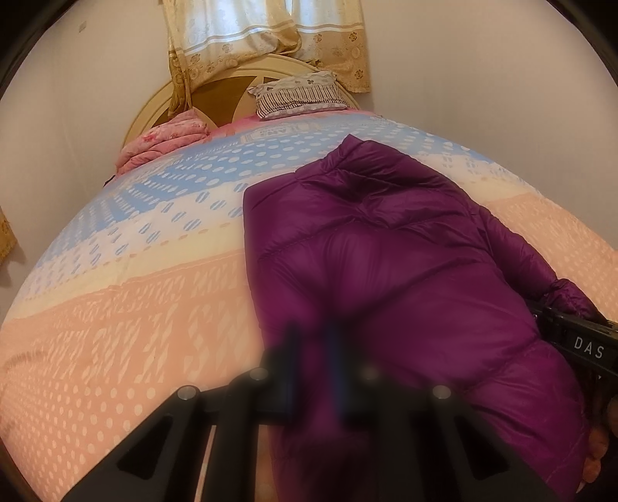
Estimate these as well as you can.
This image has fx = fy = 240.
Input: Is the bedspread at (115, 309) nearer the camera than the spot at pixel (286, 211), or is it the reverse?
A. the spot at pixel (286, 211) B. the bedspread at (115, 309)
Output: A
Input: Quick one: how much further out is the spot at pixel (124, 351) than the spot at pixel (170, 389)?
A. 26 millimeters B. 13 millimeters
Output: A
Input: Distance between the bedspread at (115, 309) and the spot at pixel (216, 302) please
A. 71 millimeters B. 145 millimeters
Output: B
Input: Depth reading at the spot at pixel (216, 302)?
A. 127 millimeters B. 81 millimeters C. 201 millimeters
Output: C
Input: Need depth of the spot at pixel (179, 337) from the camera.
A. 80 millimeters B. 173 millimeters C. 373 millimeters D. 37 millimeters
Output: B
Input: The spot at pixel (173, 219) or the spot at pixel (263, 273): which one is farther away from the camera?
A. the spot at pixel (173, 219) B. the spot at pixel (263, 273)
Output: A
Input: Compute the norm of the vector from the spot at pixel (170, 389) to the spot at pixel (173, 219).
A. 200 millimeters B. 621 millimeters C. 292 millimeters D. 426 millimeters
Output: C
